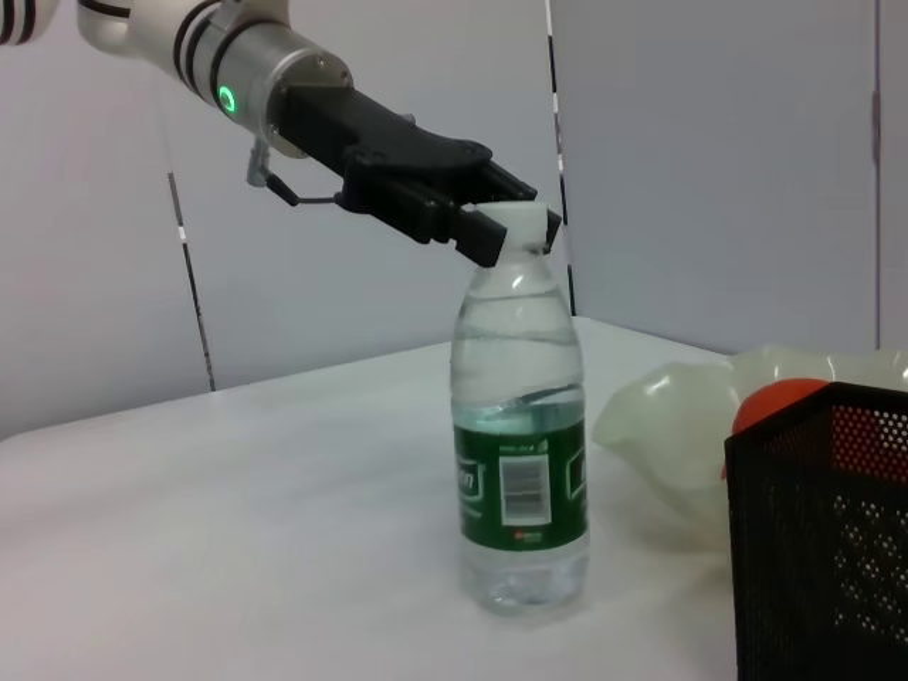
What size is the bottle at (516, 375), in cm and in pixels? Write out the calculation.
Physical size ≈ 18.5 cm
Endpoints: (511, 203), (524, 610)
Apparent size = √((524 - 511)² + (610 - 203)²) = 407 px
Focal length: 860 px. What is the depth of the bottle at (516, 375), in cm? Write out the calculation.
Distance from the camera = focal length × physical size / apparent size = 860 × 18.5 / 407 = 39.1 cm
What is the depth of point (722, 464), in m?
0.50
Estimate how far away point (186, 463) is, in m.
0.64
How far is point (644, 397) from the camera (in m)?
0.52
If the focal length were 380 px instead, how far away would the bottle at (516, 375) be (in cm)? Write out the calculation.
Distance from the camera = focal length × physical size / apparent size = 380 × 18.5 / 407 = 17.3 cm
